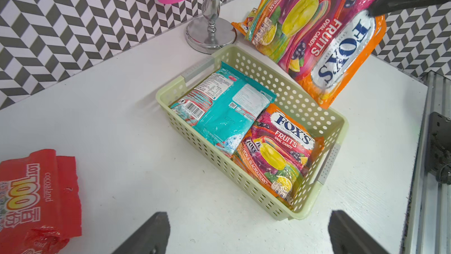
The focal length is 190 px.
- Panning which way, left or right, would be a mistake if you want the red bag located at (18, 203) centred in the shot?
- Right.
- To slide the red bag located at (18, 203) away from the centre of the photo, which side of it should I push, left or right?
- Right.
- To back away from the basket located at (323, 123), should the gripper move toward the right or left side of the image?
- Left.
